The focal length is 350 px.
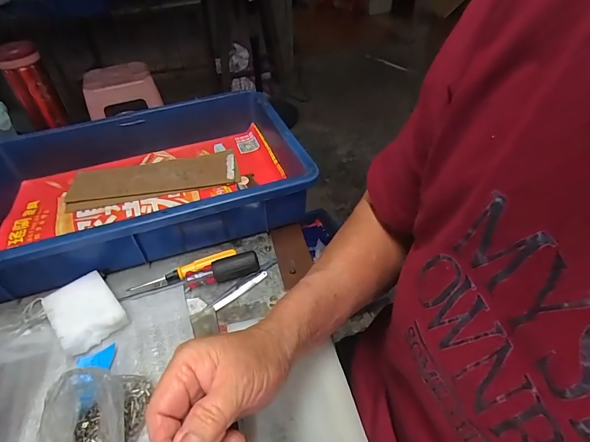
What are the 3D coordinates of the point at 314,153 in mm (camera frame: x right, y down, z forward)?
(98, -364, 1902)

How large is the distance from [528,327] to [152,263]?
36.0cm

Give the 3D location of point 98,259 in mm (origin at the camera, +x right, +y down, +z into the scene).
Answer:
(-218, 43, 369)

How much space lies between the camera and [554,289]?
0.157 m

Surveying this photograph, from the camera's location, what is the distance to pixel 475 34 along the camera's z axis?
7.24 inches

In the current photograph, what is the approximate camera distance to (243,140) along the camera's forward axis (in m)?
0.600

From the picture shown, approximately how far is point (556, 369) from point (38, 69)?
664mm

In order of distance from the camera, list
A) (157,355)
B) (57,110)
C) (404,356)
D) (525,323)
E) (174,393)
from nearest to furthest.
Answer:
(525,323) → (174,393) → (404,356) → (157,355) → (57,110)

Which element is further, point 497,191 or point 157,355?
point 157,355

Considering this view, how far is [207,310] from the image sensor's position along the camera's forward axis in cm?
34.8

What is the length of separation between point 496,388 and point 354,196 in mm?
1489

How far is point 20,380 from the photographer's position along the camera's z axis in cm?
29.9

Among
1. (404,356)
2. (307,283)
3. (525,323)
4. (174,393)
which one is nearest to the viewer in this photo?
(525,323)

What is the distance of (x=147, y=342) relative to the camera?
32.0cm

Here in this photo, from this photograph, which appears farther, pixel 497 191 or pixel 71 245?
pixel 71 245

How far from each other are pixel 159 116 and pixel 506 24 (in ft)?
1.672

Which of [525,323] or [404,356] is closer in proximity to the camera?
[525,323]

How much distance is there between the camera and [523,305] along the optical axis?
0.172m

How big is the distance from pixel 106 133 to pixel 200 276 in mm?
336

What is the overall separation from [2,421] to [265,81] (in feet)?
8.649

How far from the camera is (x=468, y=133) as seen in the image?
188mm

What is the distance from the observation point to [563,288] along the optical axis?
15.4 centimetres

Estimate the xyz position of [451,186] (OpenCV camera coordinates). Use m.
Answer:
(0.086, -0.019, 0.204)
